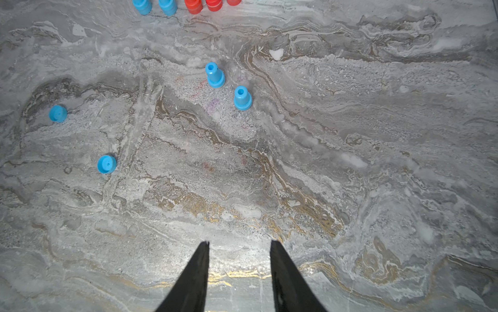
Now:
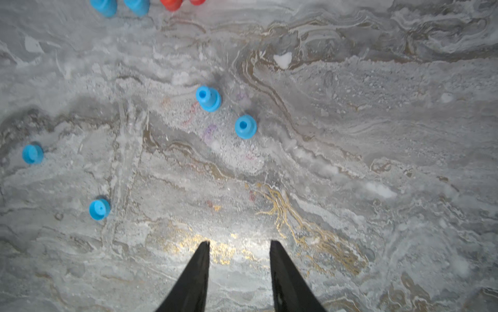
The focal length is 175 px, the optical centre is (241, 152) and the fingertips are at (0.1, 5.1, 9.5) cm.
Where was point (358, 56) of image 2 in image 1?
[334, 54]
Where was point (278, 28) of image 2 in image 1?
[274, 31]
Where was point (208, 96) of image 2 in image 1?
[215, 69]
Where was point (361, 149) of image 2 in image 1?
[337, 125]
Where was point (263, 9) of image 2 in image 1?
[264, 17]
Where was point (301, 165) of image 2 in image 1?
[287, 136]
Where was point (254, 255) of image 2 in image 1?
[241, 214]
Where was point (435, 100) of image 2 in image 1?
[395, 90]
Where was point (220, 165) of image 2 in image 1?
[218, 132]
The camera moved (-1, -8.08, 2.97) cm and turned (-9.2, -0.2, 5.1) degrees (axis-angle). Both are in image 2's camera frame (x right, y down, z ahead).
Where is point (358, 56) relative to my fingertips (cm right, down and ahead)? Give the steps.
Match in image 1: (334, 54)
Lens distortion: small, but non-square pixels can throw off triangulation
Depth ≈ 19.8 cm
Right of the camera ≈ 13.3 cm
Down from the camera ≈ -10.1 cm
Offset = (right, down, depth) - fingertips = (13.3, -10.1, 19.8) - (0.1, 5.1, 9.5) = (13.2, -15.2, 10.3) cm
Is that point where the fingertips would close? no
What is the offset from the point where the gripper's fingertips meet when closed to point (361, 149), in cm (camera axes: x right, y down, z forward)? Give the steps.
Match in image 1: (337, 125)
Lens distortion: small
With the camera's turn undone = (337, 125) rotated by (9.2, 0.2, -5.1) degrees = (338, 86)
Disparity in y = 86 - 149 = -63 px
Pixels from centre = 86 - 152 = -66 px
Depth = (focal length × move down - pixels from centre × move ahead) / disparity = (175 × (-8.08) - (-66) × 2.97) / (-63) = (-1414 - (-196.02)) / (-63) = -1217.98 / (-63) = 19.3 cm
Right of the camera = (x - centre x) × depth / focal length = (361 - 241) × 19.3 / 175 = 13.2 cm
Down from the camera = (y - centre y) × depth / focal length = (149 - 152) × 19.3 / 175 = -0.3 cm
Offset = (right, down, depth) - fingertips = (13.2, -0.3, 19.3) - (0.1, 5.1, 9.5) = (13.1, -5.4, 9.8) cm
Is that point where the fingertips would close? no
